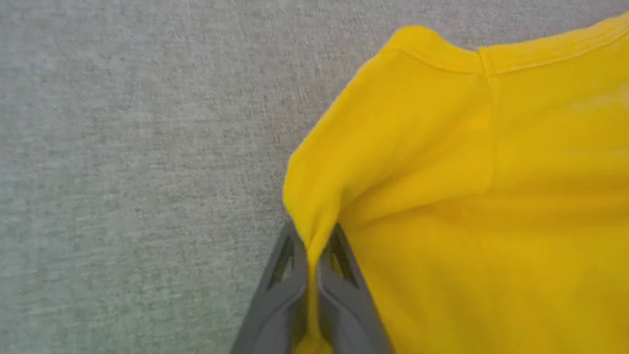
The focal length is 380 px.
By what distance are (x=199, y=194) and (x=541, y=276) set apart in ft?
0.347

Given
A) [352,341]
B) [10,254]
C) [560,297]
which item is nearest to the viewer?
[352,341]

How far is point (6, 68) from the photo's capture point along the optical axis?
0.352ft

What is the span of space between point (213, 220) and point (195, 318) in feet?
0.082

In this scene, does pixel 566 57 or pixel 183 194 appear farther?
pixel 566 57

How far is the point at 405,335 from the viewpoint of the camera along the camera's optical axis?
0.335 feet

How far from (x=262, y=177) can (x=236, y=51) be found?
0.045 metres

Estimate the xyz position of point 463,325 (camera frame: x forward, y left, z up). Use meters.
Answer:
(0.106, -0.042, -0.042)

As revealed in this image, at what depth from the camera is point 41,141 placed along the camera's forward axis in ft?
0.334

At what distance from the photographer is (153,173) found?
0.105 meters

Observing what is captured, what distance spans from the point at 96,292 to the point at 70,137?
0.141ft

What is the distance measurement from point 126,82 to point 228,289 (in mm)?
68

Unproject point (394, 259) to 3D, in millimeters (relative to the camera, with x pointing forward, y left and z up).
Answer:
(109, -23, -24)

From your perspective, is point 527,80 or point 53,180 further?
point 527,80

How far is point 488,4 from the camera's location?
166 mm

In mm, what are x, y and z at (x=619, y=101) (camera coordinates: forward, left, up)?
(147, -124, 31)

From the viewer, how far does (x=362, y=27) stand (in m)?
0.142

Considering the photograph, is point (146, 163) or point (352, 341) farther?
point (146, 163)

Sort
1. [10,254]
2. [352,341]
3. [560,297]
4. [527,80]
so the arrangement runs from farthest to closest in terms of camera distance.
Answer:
[527,80] > [560,297] > [10,254] > [352,341]

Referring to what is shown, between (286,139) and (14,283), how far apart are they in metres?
0.078

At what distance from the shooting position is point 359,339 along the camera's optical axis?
65 millimetres

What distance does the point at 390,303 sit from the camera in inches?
4.10

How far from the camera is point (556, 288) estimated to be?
0.113 metres
